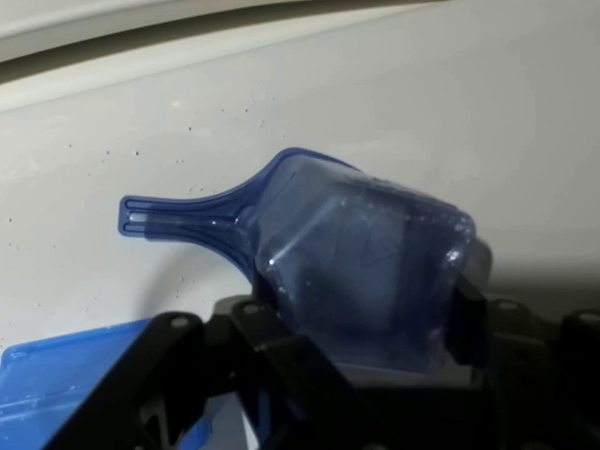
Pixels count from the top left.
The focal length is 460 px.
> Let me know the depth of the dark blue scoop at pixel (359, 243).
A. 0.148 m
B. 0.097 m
A
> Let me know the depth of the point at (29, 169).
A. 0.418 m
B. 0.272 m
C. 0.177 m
C
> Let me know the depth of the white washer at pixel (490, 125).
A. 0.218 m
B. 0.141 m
A
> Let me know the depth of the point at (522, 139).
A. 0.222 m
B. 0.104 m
A
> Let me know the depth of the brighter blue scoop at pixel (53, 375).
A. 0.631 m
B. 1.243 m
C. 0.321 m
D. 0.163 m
D
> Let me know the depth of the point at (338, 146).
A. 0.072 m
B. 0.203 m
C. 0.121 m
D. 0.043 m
B
